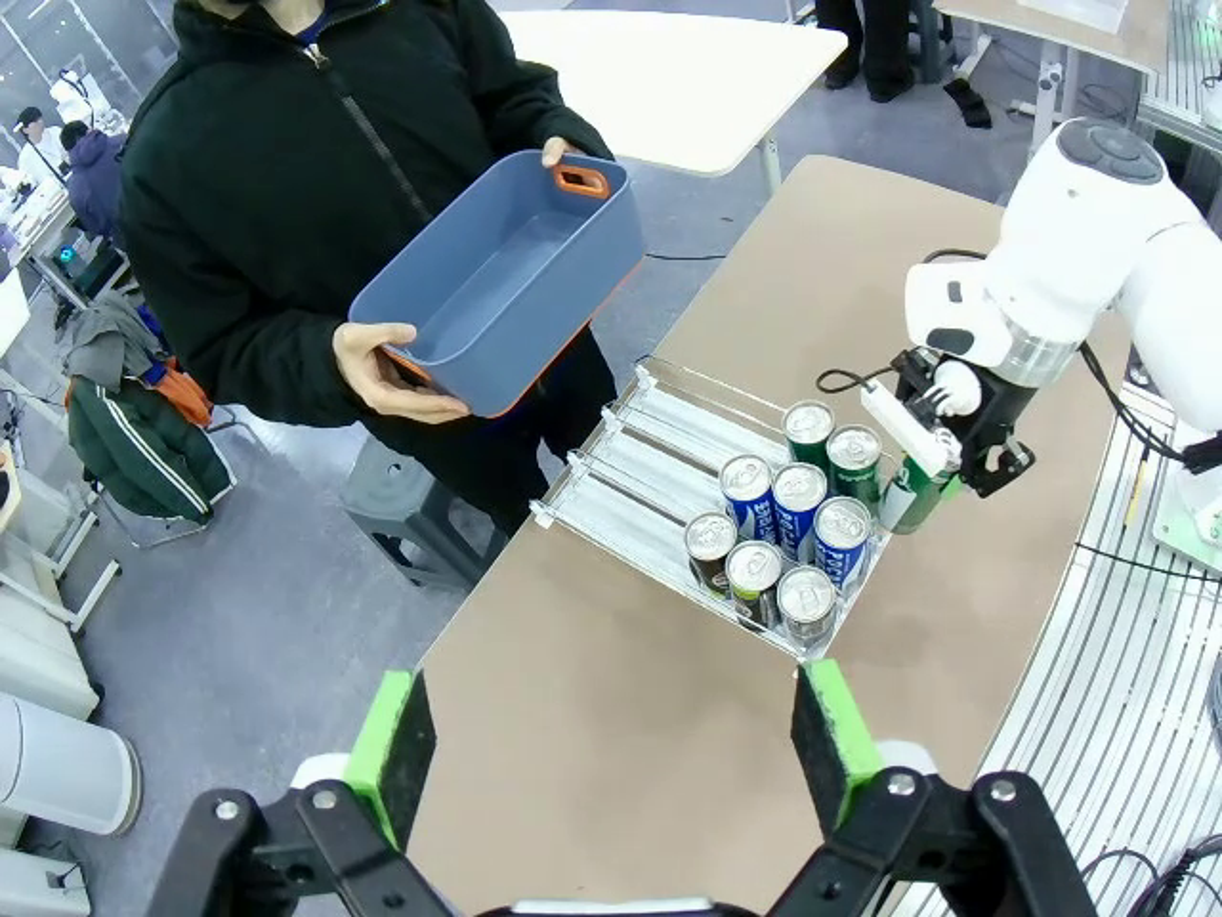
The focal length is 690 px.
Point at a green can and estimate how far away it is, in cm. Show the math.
Position in the image: (808, 421)
Edges: (808, 402), (808, 463)
Span in pixels = 463 - 402 = 61 px
Real span: about 6.1 cm
Depth = focal length * real span / span in pixels = 690 * 6.1 / 61 = 69.0 cm
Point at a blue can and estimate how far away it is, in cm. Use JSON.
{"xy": [842, 520], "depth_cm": 59.2}
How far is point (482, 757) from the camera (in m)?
0.71
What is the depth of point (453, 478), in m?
1.03
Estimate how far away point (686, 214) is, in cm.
239.1
